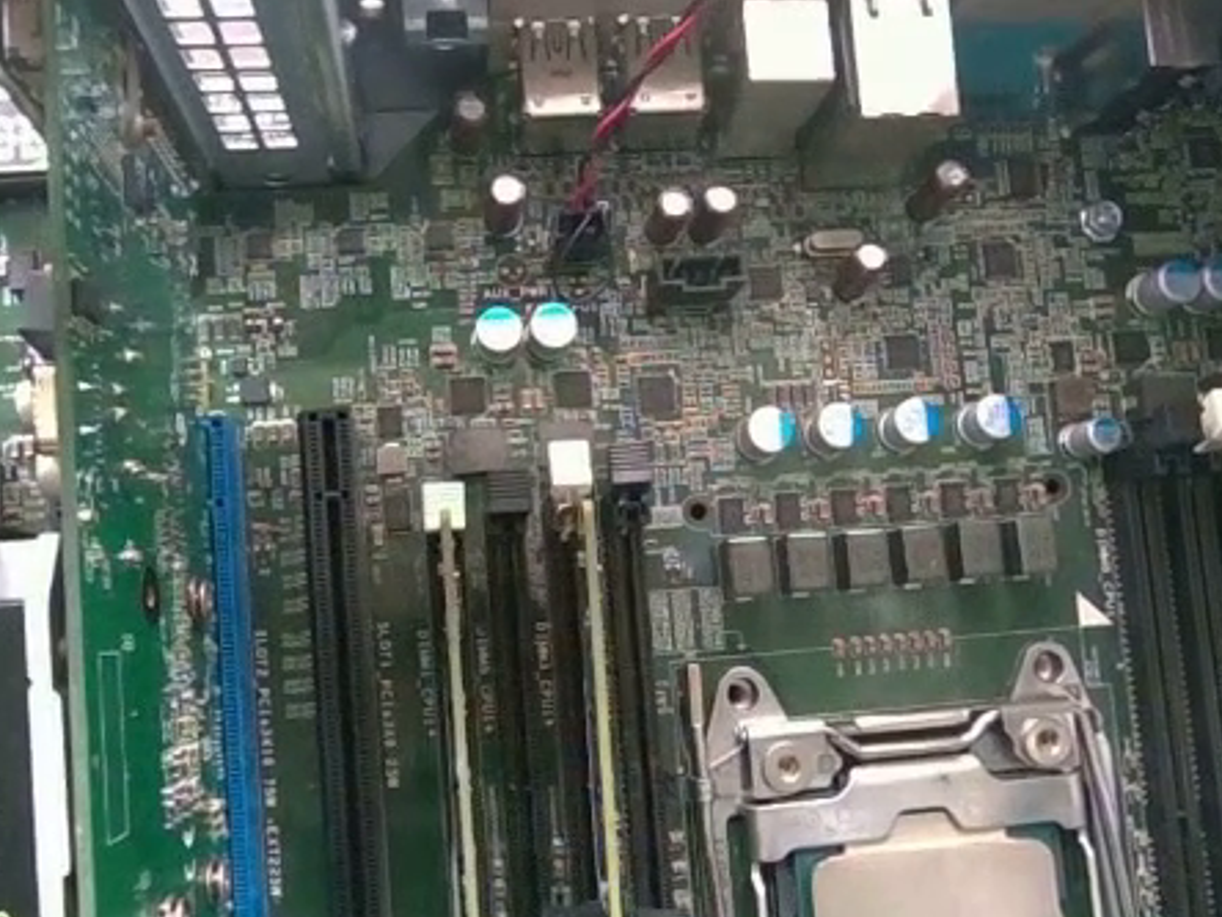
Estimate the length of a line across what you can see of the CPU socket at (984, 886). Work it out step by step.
True size ≈ 7.6 cm
Edge pixels: (715, 908), (1134, 874)
Apparent size = sqrt((1134 - 715)^2 + (908 - 874)^2) = 420 px
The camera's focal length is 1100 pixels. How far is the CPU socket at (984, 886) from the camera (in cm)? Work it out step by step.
Depth = focal length * true size / apparent size = 1100 * 7.6 / 420 = 19.9 cm
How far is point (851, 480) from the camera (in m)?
0.20
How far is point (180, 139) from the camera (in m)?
0.17
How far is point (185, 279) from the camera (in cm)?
17.1
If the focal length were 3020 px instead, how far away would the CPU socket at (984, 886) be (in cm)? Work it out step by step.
Depth = focal length * true size / apparent size = 3020 * 7.6 / 420 = 54.6 cm
